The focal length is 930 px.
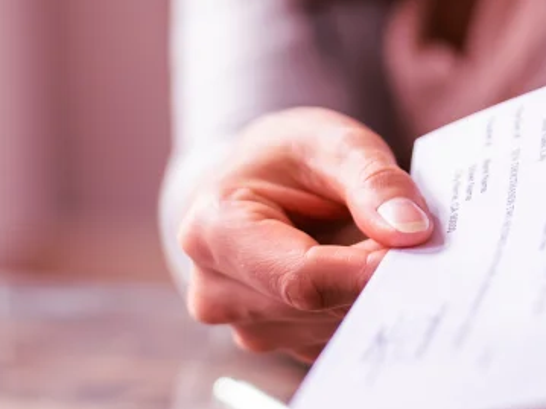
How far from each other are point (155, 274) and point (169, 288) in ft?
1.81

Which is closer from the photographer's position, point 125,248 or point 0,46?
point 125,248

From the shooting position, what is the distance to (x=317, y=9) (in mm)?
789

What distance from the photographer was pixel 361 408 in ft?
0.70

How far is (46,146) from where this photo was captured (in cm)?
226

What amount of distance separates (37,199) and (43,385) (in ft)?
5.70

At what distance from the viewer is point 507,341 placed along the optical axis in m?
0.21

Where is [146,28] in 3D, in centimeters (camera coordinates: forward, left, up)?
(228, 30, 42)

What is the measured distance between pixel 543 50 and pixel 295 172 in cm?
29

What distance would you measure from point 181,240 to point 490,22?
46 cm

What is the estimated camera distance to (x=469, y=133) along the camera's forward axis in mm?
318

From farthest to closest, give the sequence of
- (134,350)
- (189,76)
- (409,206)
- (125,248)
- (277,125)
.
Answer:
(125,248) > (189,76) > (134,350) > (277,125) > (409,206)

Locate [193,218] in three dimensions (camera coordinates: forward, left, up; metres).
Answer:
(0.37, 0.03, -0.01)

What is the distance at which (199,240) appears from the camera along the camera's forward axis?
1.18 feet

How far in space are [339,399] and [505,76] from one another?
37 centimetres

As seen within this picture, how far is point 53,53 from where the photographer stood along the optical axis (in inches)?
90.4

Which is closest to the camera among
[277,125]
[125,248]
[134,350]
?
[277,125]

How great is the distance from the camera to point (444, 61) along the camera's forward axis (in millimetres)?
740

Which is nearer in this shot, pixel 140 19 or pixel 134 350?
pixel 134 350

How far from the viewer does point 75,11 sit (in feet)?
7.53

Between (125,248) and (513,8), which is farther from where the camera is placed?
(125,248)

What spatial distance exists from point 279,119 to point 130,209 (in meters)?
1.67

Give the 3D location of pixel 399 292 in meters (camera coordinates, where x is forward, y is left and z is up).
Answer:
(0.26, -0.04, -0.02)
